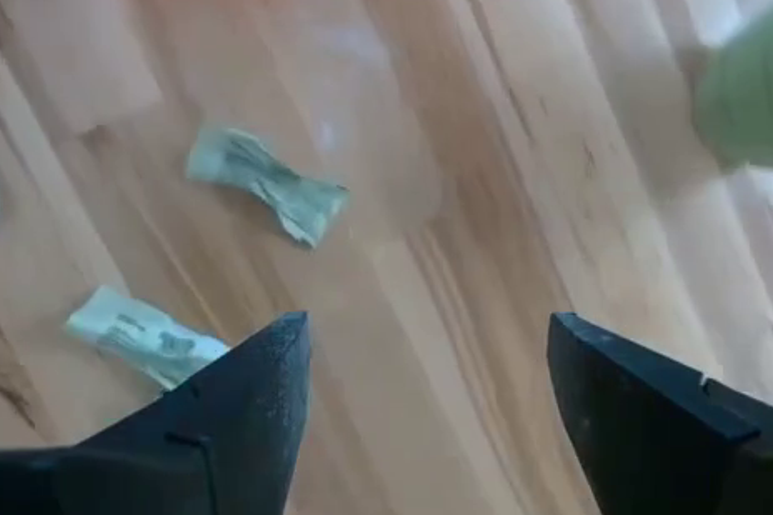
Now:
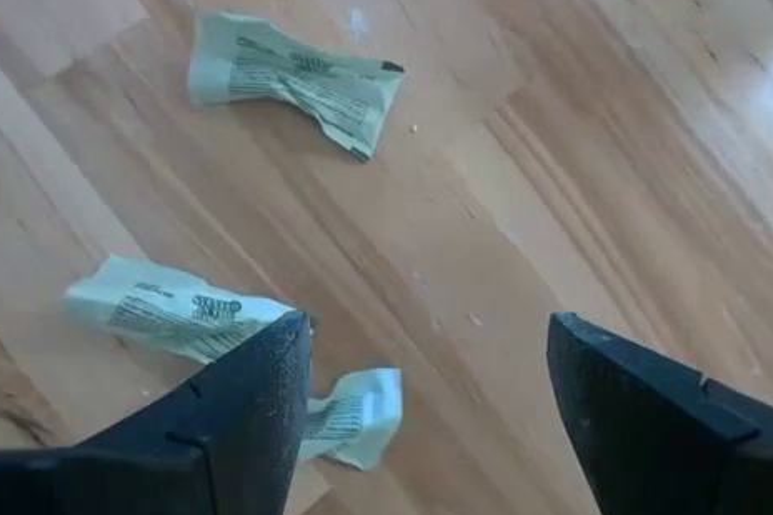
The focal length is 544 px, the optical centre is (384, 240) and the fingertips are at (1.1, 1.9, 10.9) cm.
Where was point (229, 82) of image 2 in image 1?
[217, 172]
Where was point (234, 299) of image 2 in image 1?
[190, 337]
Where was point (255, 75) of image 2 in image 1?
[239, 173]
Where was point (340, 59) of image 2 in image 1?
[304, 177]
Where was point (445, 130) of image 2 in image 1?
[373, 238]
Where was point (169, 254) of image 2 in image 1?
[146, 292]
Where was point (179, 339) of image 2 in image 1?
[145, 362]
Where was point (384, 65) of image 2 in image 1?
[336, 186]
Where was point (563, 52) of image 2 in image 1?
[480, 195]
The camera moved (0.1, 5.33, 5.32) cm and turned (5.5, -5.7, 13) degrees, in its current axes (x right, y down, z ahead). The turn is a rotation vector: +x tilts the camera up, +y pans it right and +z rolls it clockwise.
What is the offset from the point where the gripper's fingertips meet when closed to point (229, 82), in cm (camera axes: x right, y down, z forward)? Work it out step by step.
Match in image 1: (217, 172)
Lens distortion: small
With the camera's turn undone = (217, 172) rotated by (-5.5, 5.7, -13) degrees = (270, 257)
Shift in y = 257 - 82 = 175 px
Pixels from centre = 257 - 240 = 17 px
Depth = (focal length × move down - pixels from centre × move ahead) / shift = (544 × 5.33 - 17 × 5.32) / 175 = (2899.52 - 90.44) / 175 = 2809.08 / 175 = 16.1 cm
Right of the camera = (x - centre x) × depth / focal length = (229 - 384) × 16.1 / 544 = -4.6 cm
Down from the camera = (y - centre y) × depth / focal length = (82 - 240) × 16.1 / 544 = -4.7 cm
From the fingertips = (right, down, depth) - fingertips = (-4.6, -4.7, 16.1) - (1.1, 1.9, 10.9) = (-5.7, -6.6, 5.2) cm
Between the fingers? no
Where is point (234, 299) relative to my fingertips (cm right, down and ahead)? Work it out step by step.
Match in image 1: (190, 337)
Lens distortion: small
With the camera's turn undone = (190, 337) rotated by (-5.5, 5.7, -13) degrees = (277, 423)
Shift in y = 423 - 299 = 124 px
Pixels from centre = 423 - 240 = 183 px
Depth = (focal length × move down - pixels from centre × move ahead) / shift = (544 × 5.33 - 183 × 5.32) / 124 = (2899.52 - 973.56) / 124 = 1925.96 / 124 = 15.5 cm
Right of the camera = (x - centre x) × depth / focal length = (234 - 384) × 15.5 / 544 = -4.3 cm
Down from the camera = (y - centre y) × depth / focal length = (299 - 240) × 15.5 / 544 = 1.7 cm
From the fingertips = (right, down, depth) - fingertips = (-4.3, 1.7, 15.5) - (1.1, 1.9, 10.9) = (-5.4, -0.2, 4.6) cm
Between the fingers? no
